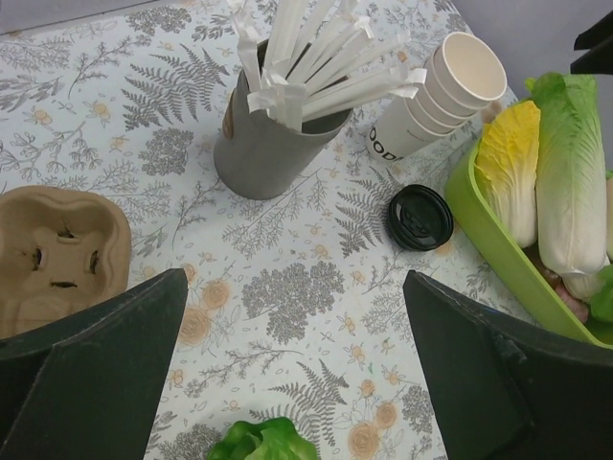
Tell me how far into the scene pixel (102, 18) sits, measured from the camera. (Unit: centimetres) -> 45.1 cm
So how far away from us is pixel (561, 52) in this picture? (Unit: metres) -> 0.668 m
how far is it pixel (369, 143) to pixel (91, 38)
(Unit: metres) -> 0.374 m
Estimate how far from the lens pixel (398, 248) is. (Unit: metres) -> 0.520 m
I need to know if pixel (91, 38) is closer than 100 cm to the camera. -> yes
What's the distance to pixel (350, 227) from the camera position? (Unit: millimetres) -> 499 mm
